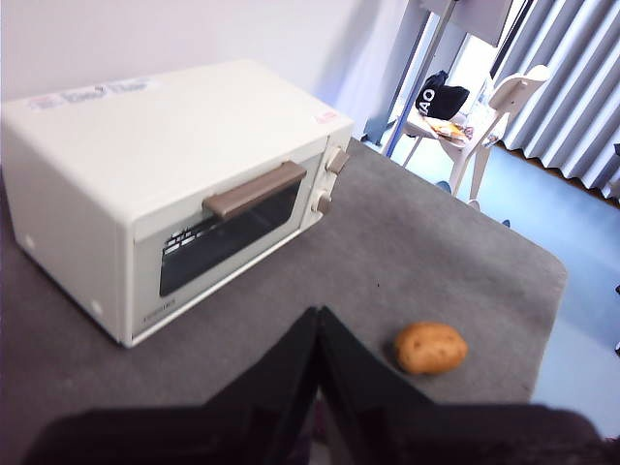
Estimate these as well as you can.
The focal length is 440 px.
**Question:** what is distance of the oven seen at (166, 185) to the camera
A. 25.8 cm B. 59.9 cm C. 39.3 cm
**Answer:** C

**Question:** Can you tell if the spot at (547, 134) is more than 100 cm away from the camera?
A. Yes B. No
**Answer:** A

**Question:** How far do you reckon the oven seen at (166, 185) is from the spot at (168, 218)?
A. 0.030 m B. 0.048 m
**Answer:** A

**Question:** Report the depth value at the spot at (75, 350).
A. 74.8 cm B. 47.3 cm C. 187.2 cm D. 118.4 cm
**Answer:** B

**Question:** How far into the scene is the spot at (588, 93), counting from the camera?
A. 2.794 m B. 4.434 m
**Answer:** A

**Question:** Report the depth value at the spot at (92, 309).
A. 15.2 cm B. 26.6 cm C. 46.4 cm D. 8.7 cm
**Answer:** C

